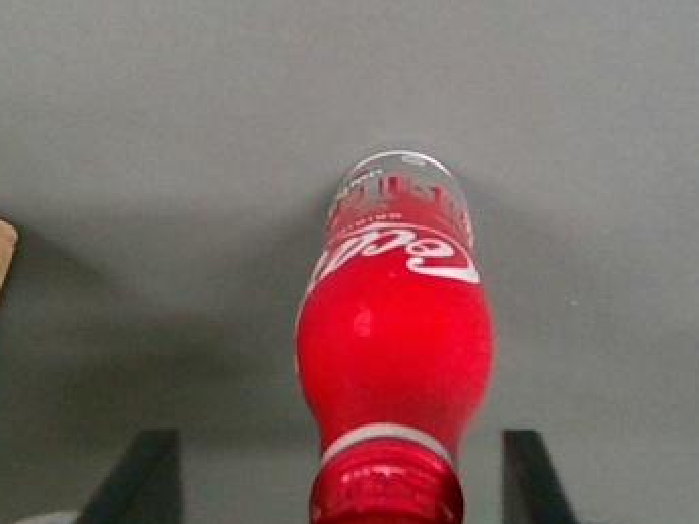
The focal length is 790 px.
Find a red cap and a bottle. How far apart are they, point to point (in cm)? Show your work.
Red cap: at (385, 498), depth: about 12.9 cm
Bottle: at (395, 323), depth: about 17.8 cm
Difference across the image: about 2.1 cm
Depth difference = 17.8 - 12.9 = 4.9 cm
Total distance = sqrt(difference across the image^2 + depth difference^2) = sqrt(2.1^2 + 4.9^2) = 5.3 cm
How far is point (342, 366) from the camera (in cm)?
17.4
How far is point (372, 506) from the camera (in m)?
0.128
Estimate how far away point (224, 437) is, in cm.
33.5
